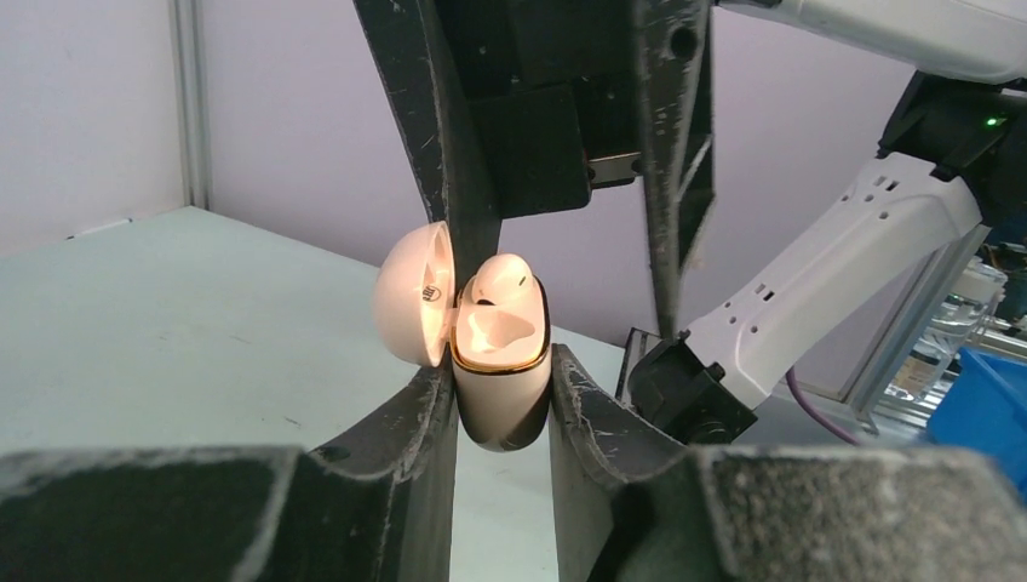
[INFO] 3D distance between the whitish earbud at (504, 279) and the cream charging case at (429, 315): 0.02 m
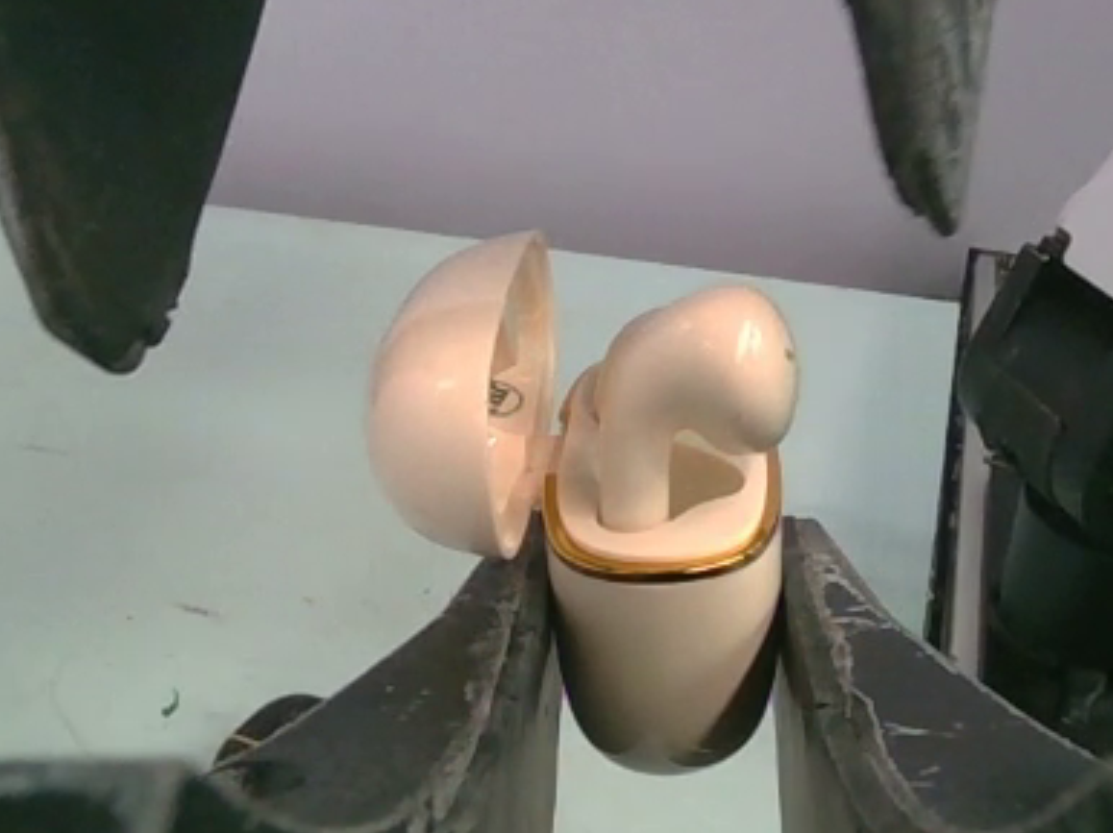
[INFO] 3D distance between the whitish earbud at (696, 373) and the lid at (465, 353): 0.02 m
